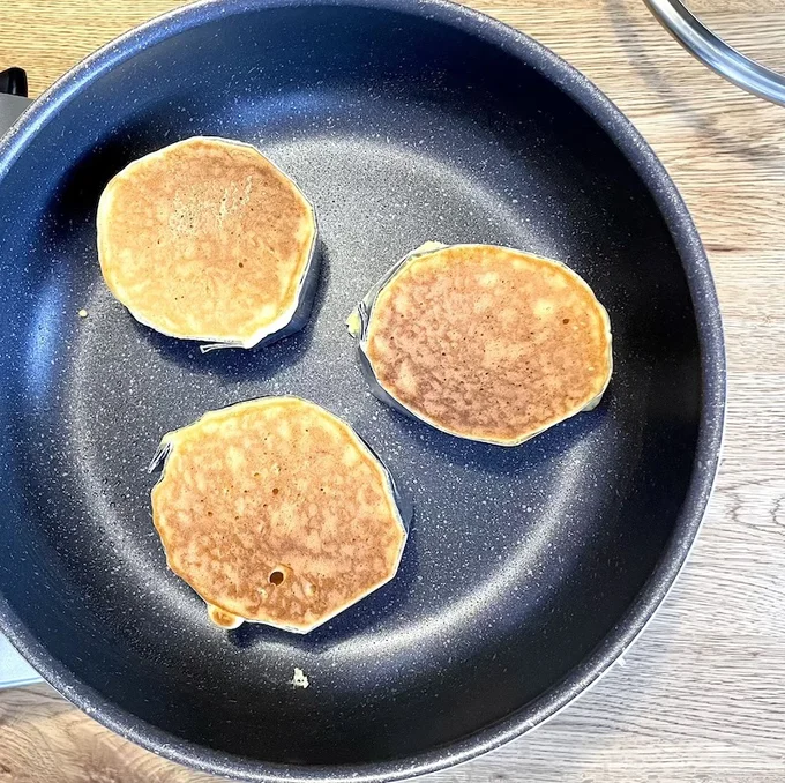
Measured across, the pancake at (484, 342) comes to 9.7 cm.
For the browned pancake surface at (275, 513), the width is 9.3 cm.
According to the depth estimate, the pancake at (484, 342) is 43.6 cm from the camera.
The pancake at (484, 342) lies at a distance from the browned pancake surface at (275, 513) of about 9.9 cm.
